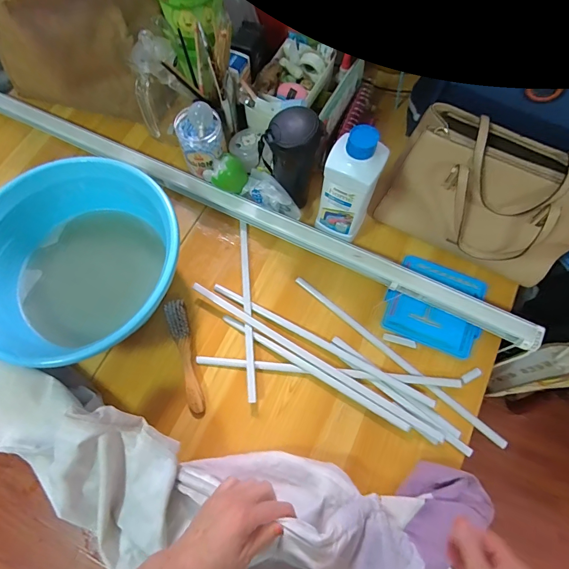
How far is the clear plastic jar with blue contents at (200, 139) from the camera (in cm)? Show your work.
Opposite edges: (189, 105), (213, 169)
True size parallel to the image plane ~ 12.8 cm
Size in the image = sqrt((213 - 189)**2 + (169 - 105)**2) = 68 px
Focal length ~ 370 px
Distance from the camera = focal length * true size / size in the image = 370 * 12.8 / 68 = 69.6 cm
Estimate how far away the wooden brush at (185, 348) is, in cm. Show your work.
Opposite edges: (173, 299), (198, 418)
True size parallel to the image plane ~ 20.9 cm
Size in the image = sqrt((198 - 173)**2 + (418 - 299)**2) = 122 px
Distance from the camera = focal length * true size / size in the image = 370 * 20.9 / 122 = 63.4 cm
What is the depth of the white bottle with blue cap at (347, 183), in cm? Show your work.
Opposite edges: (369, 125), (327, 233)
True size parallel to the image plane ~ 19.3 cm
Size in the image = sqrt((369 - 327)**2 + (233 - 125)**2) = 116 px
Distance from the camera = focal length * true size / size in the image = 370 * 19.3 / 116 = 61.6 cm
